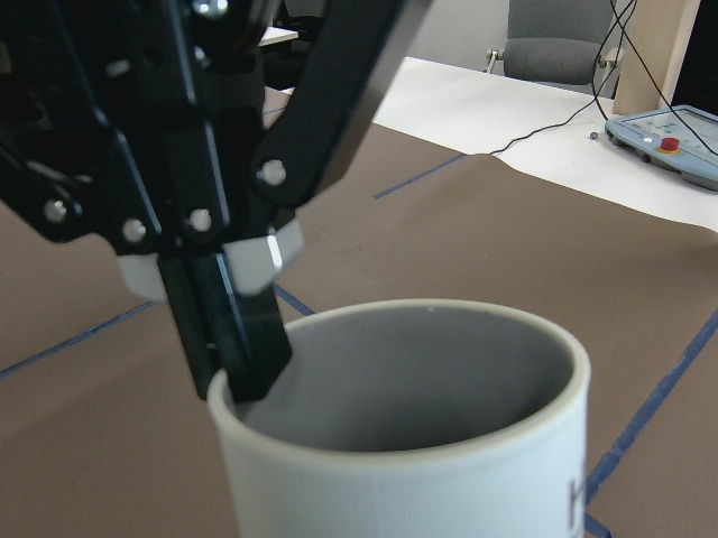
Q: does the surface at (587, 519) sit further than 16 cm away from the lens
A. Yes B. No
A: A
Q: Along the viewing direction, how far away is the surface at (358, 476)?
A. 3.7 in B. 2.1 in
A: A
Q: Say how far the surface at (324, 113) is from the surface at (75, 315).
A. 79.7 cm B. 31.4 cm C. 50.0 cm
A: C
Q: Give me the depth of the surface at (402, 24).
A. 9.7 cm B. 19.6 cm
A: A
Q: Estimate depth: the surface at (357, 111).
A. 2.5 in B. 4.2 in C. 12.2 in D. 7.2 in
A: B
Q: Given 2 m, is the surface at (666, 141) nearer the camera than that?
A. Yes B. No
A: A
